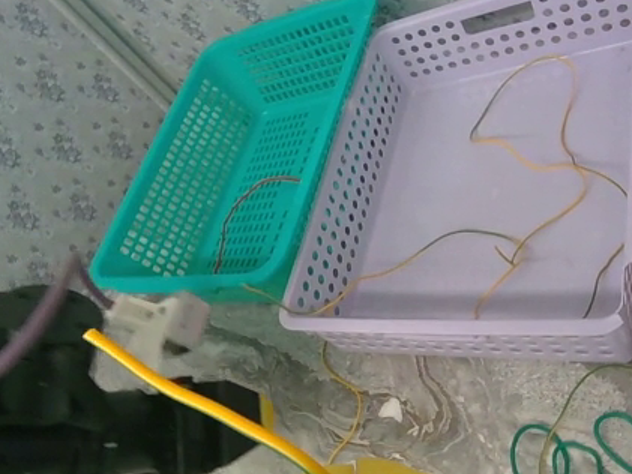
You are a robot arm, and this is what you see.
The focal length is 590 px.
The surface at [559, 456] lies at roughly 37 cm from the camera.
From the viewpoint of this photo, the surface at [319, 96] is 73 cm away.
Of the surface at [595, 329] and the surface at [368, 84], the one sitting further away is the surface at [368, 84].
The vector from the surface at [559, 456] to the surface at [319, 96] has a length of 51 cm.
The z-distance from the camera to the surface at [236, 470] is 50 cm.
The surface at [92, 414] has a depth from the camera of 34 cm.
